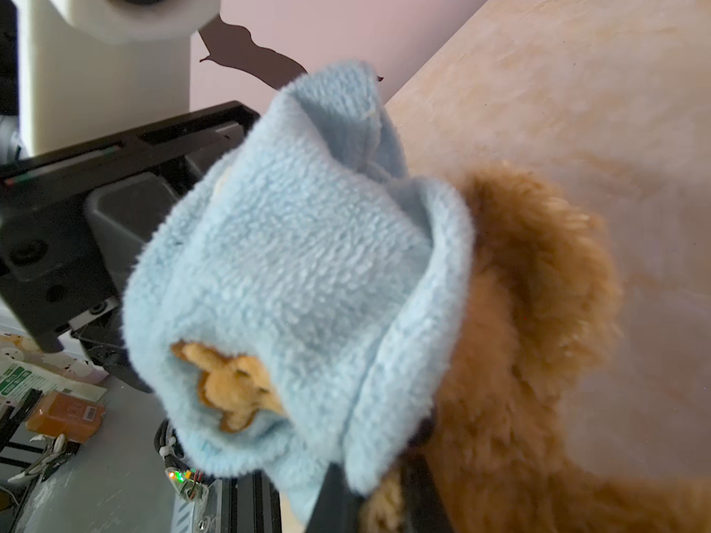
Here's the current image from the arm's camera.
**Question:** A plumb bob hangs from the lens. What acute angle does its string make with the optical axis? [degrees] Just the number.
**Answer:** 54

